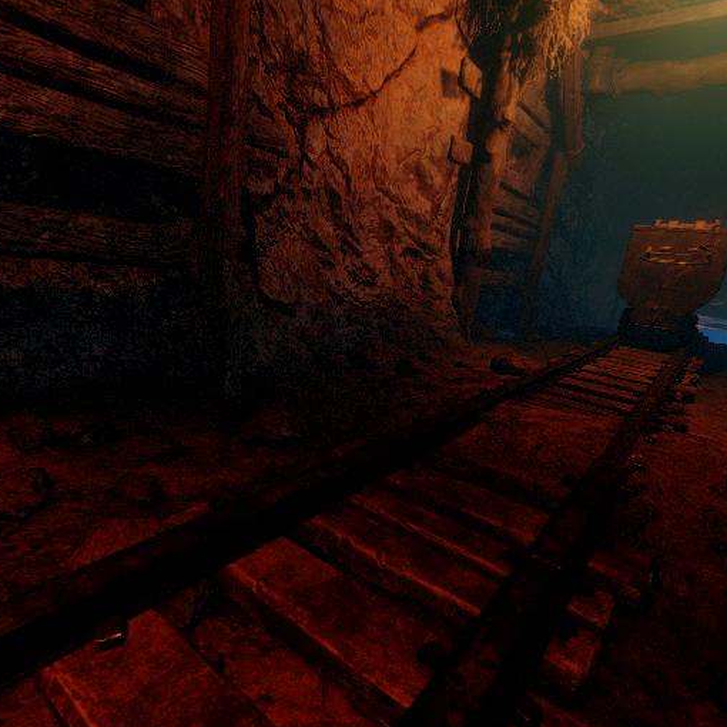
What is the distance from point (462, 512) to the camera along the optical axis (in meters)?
1.59

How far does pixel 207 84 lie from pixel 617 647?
11.0 ft

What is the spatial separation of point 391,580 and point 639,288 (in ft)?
19.2

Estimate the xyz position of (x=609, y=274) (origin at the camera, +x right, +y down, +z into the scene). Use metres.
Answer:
(7.59, -2.69, 14.79)

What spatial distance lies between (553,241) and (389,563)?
10.1 metres

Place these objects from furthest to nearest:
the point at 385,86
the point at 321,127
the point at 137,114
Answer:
the point at 385,86
the point at 321,127
the point at 137,114

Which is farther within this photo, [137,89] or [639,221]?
[639,221]

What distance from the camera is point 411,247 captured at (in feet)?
18.1

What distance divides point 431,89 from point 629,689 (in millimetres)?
5472

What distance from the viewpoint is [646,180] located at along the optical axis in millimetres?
12140

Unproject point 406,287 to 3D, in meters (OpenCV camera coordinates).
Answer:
(0.51, -0.89, 5.60)

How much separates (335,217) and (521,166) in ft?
14.4

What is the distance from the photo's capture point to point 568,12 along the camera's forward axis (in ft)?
15.9

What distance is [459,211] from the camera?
6.03 m

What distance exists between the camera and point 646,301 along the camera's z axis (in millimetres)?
5808

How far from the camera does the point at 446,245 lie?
225 inches

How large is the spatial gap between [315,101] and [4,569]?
383cm

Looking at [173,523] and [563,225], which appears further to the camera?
[563,225]

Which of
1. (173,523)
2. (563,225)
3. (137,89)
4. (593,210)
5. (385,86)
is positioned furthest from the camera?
(593,210)

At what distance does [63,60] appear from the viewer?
87.8 inches

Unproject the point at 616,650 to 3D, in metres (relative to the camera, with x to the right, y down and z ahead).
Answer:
(0.73, 0.83, 1.28)

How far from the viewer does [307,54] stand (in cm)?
373

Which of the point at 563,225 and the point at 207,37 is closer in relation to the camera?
the point at 207,37
